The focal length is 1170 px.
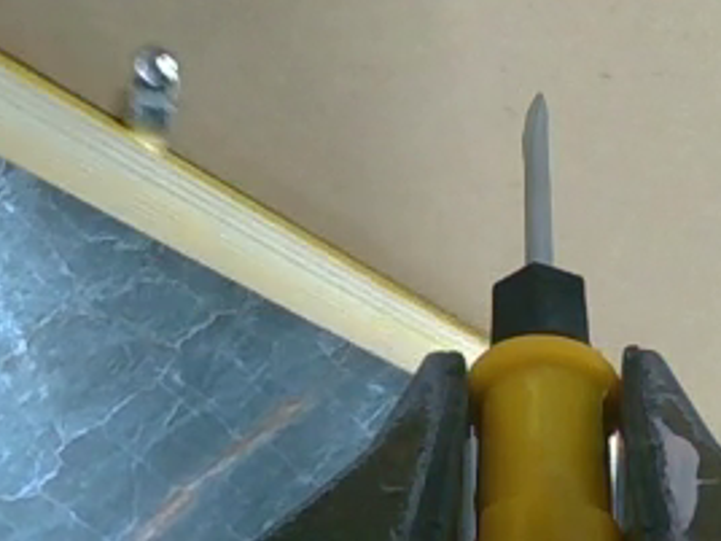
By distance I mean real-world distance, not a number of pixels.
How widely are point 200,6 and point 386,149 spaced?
0.053 m

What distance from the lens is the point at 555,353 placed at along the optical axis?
0.129 metres

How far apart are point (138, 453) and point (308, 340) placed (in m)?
0.046

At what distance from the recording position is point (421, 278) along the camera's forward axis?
28.6 cm

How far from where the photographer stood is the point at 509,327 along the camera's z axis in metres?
0.140

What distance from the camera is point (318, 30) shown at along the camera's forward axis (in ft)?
0.830

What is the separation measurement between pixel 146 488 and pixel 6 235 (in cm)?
7.1

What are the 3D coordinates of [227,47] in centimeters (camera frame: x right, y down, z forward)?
(-2.7, -4.7, 24.8)

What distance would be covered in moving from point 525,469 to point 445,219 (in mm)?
170

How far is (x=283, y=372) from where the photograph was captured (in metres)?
0.285

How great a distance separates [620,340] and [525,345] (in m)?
0.182

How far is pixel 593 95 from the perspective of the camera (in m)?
0.273

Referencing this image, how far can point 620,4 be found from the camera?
0.870ft

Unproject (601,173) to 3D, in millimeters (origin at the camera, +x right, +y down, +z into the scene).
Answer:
(60, -24, 283)

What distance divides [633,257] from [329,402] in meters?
0.085

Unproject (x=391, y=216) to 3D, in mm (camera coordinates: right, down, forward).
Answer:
(8, -13, 277)

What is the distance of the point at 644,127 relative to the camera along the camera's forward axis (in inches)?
11.05

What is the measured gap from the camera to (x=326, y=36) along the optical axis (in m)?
0.254
